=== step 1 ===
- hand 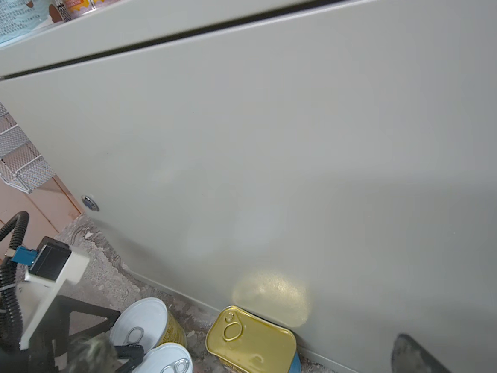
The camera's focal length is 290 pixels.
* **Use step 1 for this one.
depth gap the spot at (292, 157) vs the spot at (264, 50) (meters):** 0.030
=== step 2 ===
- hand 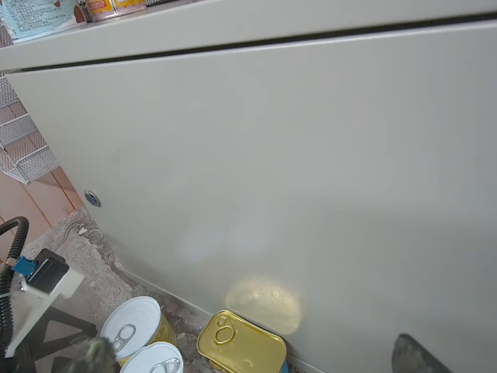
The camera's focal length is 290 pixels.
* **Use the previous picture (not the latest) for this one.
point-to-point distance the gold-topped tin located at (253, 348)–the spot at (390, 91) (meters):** 0.278
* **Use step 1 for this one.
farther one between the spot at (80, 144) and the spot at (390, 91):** spot at (80, 144)
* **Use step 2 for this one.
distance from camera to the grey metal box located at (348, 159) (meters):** 0.153
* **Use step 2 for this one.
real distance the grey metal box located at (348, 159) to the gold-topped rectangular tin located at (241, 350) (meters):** 0.248
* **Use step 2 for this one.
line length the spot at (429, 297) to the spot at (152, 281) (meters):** 0.383
